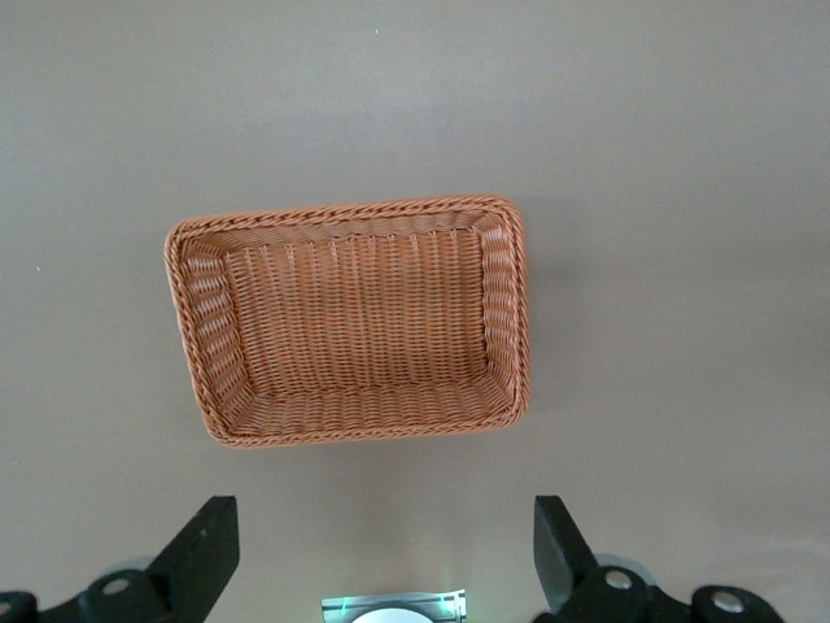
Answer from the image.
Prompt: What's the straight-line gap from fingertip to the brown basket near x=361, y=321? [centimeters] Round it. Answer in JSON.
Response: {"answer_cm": 40}

